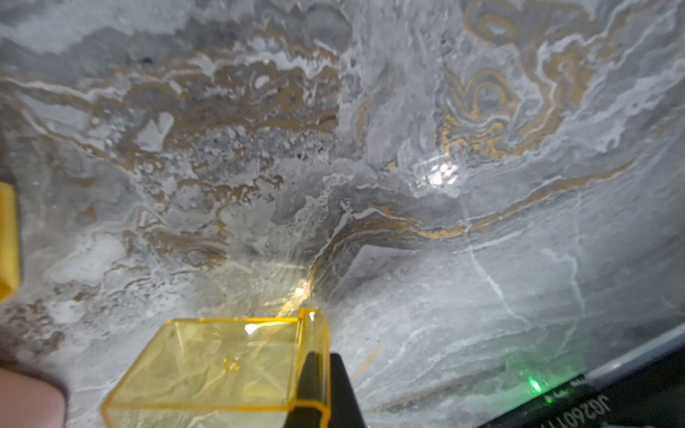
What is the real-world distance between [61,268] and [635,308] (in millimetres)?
241

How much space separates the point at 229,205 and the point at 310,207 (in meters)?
0.031

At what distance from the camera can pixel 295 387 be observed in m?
0.077

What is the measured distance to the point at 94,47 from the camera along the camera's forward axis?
3.23 inches

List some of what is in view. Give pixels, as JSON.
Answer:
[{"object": "yellow tray", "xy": [210, 364]}]

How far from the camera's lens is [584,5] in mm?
85

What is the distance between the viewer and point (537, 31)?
8.6 centimetres

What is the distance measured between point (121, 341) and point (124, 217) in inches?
2.36

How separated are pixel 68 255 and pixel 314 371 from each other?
111mm

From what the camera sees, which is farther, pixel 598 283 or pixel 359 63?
pixel 598 283

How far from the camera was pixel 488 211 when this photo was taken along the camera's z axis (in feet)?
0.344

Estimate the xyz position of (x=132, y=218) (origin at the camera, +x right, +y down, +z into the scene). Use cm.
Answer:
(-8.2, 0.1, 10.1)

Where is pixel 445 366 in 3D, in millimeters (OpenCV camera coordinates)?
(47, 66, 129)

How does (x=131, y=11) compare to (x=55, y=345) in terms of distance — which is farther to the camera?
(x=55, y=345)

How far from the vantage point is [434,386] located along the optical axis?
133 millimetres

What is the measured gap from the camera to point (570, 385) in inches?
5.32

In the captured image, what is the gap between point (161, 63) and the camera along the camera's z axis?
0.084 meters
